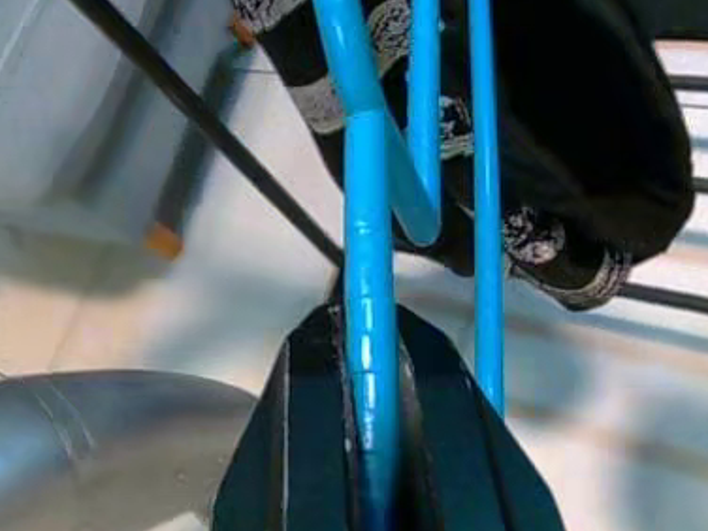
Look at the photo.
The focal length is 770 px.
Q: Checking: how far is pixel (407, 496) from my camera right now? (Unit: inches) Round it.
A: Estimated at 3 inches.
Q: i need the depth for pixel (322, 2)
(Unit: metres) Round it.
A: Approximately 0.10 metres.
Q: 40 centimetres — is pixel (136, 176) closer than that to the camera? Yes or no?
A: No.
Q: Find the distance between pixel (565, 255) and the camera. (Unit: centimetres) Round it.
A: Close to 38 centimetres.
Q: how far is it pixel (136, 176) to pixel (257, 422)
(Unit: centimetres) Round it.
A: Just about 81 centimetres.
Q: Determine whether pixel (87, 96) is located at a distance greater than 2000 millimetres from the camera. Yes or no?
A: No.
